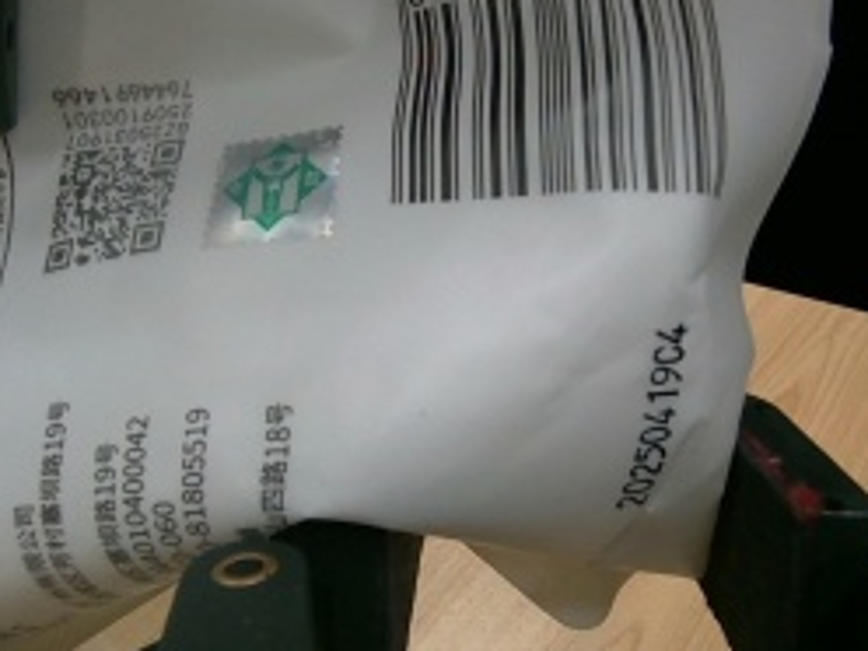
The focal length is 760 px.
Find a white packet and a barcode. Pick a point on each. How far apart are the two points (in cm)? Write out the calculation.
White packet: at (323, 278), depth: about 6.8 cm
Barcode: at (558, 82), depth: about 6.5 cm
Offset across the image: about 2.6 cm
Depth offset = 6.8 - 6.5 = 0.3 cm
Distance = sqrt(offset across the image^2 + depth offset^2) = sqrt(2.6^2 + 0.3^2) = 2.6 cm
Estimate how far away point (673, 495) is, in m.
0.075
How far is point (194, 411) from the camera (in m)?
0.068
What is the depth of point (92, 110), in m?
0.072
